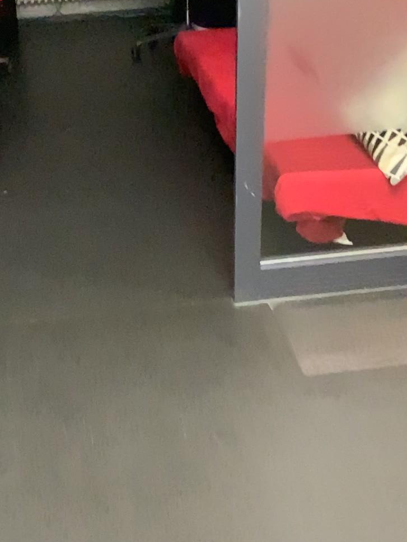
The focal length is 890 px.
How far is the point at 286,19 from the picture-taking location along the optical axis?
7.76ft

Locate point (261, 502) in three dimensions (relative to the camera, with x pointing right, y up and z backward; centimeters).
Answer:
(13, -51, -199)

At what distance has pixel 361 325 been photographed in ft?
8.61

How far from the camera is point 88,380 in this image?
7.92 ft

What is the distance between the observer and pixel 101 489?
2.04 meters

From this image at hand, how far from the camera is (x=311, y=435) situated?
86.7 inches

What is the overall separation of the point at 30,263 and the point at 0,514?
119 cm

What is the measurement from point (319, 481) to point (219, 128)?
1793mm

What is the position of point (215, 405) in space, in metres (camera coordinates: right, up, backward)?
(0.03, -0.35, -2.31)

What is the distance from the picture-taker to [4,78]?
15.8 ft

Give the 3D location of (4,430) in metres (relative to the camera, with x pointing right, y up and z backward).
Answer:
(-0.50, -0.40, -2.23)

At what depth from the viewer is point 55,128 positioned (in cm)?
418

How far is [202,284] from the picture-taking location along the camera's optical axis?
285 cm

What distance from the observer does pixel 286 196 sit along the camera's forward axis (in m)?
2.72
